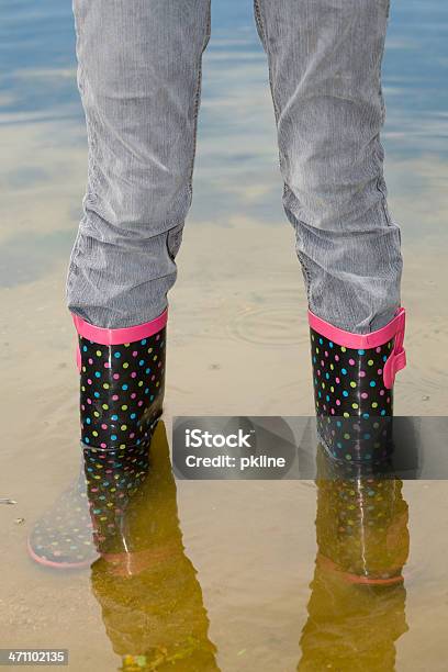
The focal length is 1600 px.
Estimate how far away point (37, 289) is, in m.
2.872
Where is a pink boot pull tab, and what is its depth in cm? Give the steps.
Location: (396, 353)
Endpoints: (389, 389), (403, 309)
Span in pixels = √((403 − 389)² + (389 − 309)²) = 81 px
Real span ≈ 11.4 cm
Distance from the camera = focal length × real span ÷ span in pixels = 1600 × 11.4 ÷ 81 = 225.2 cm
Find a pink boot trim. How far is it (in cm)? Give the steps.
Location: (370, 340)
Endpoints: (309, 322), (405, 353)
Span in pixels = √((405 − 309)² + (353 − 322)²) = 101 px
Real span ≈ 14.1 cm
Distance from the camera = focal length × real span ÷ span in pixels = 1600 × 14.1 ÷ 101 = 223.4 cm
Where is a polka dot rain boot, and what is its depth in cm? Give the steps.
Location: (105, 441)
Endpoints: (73, 567), (141, 325)
Span in pixels = √((141 − 73)² + (567 − 325)²) = 251 px
Real span ≈ 35.1 cm
Distance from the camera = focal length × real span ÷ span in pixels = 1600 × 35.1 ÷ 251 = 223.7 cm
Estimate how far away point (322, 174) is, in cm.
209.8
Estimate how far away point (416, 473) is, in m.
2.302
